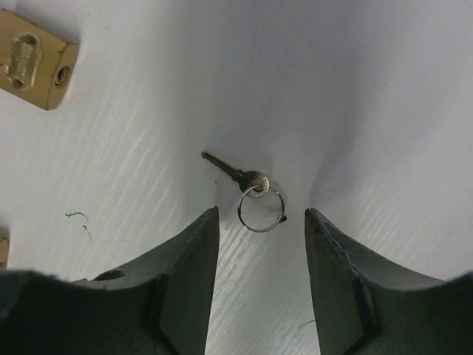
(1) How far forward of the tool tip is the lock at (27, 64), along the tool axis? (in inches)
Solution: 1.2 inches
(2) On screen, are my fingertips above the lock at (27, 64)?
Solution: no
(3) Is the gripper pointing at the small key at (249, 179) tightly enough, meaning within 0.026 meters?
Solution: yes
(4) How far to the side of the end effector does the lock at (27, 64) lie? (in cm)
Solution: 9.0 centimeters to the left
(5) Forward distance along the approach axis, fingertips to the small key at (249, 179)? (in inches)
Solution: 0.5 inches
